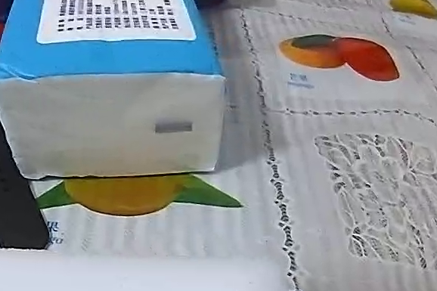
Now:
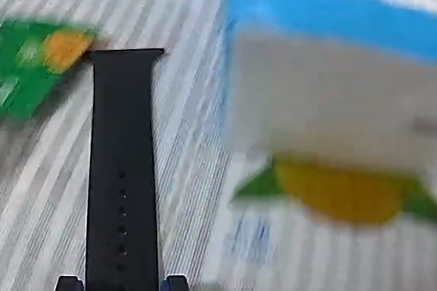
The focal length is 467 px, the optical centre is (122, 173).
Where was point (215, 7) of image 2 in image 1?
hidden
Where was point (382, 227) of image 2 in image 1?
[156, 211]
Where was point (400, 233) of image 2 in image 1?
[172, 213]
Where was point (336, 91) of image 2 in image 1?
[79, 113]
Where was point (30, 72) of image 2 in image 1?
out of view
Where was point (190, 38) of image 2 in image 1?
hidden
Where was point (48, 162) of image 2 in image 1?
out of view
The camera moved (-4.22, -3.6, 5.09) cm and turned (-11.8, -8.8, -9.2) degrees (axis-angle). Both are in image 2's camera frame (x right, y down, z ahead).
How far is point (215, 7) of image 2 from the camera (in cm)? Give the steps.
Match in image 1: hidden, so can't triangulate
Estimated depth ≈ 19.5 cm
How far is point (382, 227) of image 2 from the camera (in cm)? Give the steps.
Match in image 1: (156, 211)
Lens distortion: too large to triangulate
Estimated depth ≈ 13.4 cm
